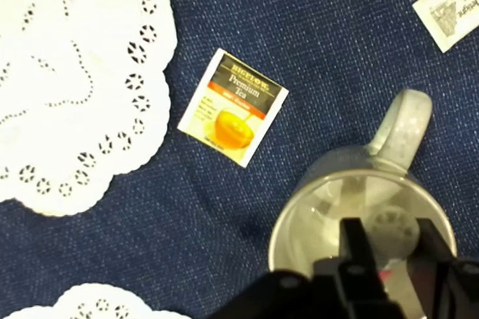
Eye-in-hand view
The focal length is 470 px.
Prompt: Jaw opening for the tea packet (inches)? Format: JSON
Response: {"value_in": 2.3}

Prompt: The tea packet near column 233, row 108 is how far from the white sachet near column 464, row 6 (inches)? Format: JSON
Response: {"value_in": 6.6}

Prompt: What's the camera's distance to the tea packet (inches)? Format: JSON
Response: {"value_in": 12.9}

